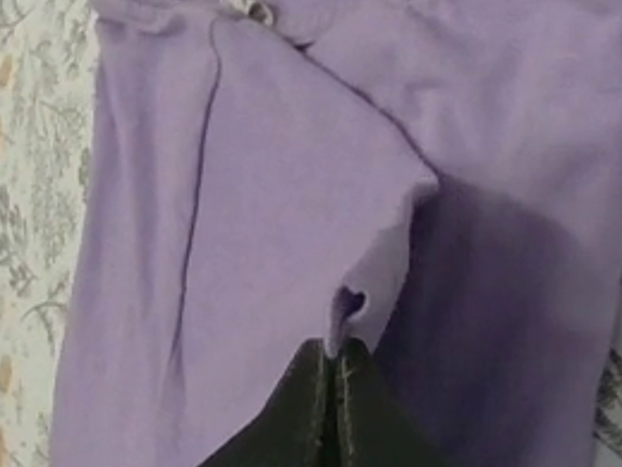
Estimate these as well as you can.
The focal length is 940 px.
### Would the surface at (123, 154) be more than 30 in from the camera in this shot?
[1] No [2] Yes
1

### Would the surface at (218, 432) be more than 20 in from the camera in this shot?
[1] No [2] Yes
1

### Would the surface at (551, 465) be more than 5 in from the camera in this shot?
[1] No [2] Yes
2

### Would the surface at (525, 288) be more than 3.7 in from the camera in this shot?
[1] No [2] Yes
2

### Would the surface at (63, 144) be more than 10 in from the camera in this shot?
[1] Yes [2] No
1

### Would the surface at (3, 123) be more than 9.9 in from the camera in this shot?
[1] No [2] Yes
2

